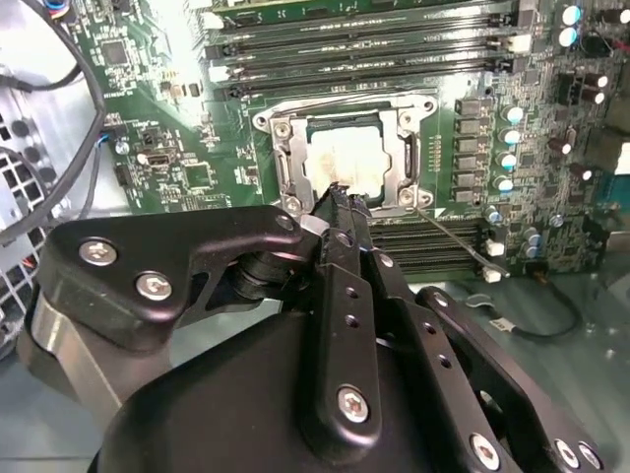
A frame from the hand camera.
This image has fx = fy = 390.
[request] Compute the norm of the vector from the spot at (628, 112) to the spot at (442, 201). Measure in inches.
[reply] 4.0
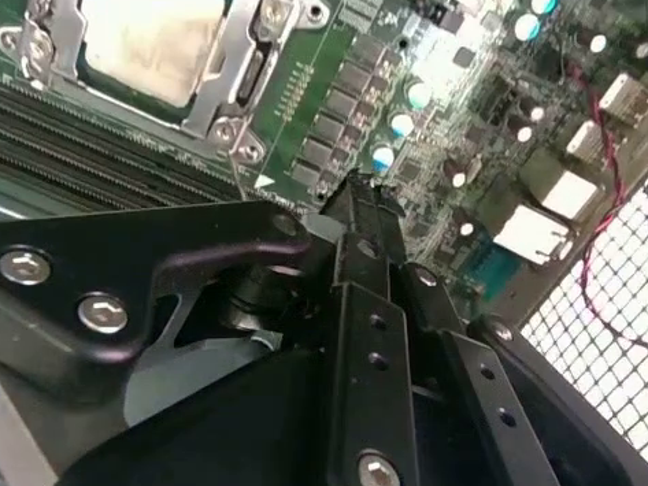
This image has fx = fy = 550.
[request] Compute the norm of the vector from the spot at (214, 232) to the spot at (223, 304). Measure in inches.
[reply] 0.7
